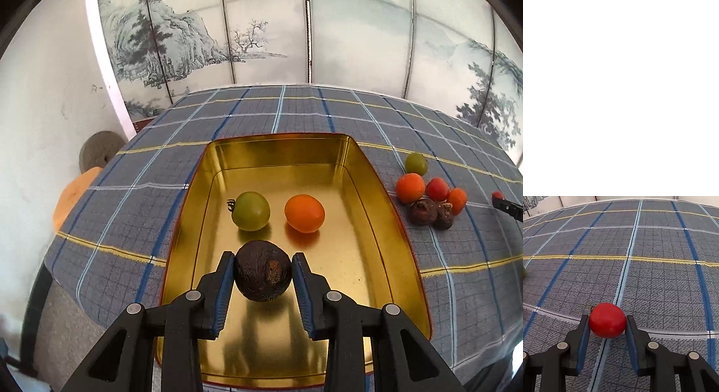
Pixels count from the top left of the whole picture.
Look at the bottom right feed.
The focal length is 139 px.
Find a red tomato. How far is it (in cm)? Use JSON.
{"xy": [607, 320], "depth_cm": 10.4}
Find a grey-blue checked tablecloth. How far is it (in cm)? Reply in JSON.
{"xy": [664, 257], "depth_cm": 19.1}
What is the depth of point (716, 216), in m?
0.272
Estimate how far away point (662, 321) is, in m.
0.129
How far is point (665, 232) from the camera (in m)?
0.236
